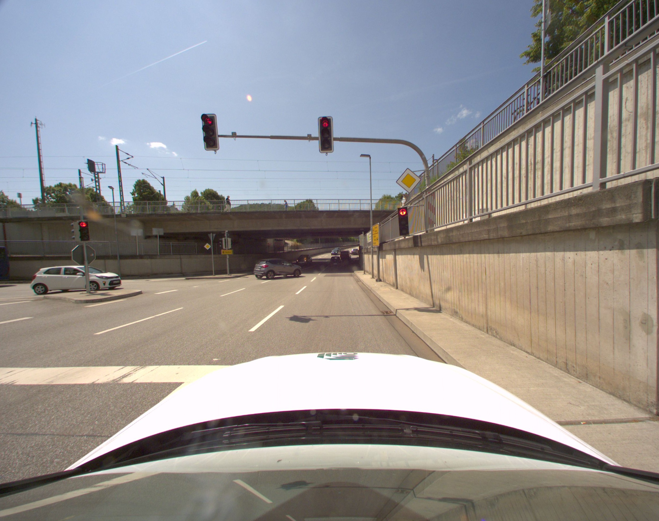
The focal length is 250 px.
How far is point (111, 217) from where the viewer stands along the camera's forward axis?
78.2 feet

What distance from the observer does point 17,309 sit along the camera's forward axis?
851 cm

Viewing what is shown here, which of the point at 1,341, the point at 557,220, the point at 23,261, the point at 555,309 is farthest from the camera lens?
the point at 23,261

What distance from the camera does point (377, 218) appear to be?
30267 mm

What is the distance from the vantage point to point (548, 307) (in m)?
3.07

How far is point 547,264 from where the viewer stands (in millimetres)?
3056

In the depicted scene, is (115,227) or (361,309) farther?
(115,227)

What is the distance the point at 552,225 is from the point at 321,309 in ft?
19.4

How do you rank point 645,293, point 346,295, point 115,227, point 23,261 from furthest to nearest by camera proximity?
point 115,227, point 23,261, point 346,295, point 645,293

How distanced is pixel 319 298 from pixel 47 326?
756 centimetres

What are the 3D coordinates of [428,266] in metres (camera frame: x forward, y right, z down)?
(7.12, 2.73, 0.21)

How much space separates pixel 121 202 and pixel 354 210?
24.0 metres

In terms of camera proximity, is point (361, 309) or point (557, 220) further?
point (361, 309)

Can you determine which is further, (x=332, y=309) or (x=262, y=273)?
(x=262, y=273)

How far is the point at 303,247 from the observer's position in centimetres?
6002

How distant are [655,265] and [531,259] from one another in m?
1.28

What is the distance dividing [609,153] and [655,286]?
4.25ft

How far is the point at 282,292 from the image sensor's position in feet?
37.7

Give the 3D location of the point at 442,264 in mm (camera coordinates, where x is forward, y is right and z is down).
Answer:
(6141, 2695, 144)

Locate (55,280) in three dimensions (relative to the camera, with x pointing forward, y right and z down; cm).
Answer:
(1350, -1527, 117)

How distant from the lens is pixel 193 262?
88.7 feet

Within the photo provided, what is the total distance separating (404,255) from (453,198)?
4095mm

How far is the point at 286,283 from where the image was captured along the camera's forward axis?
52.3 ft
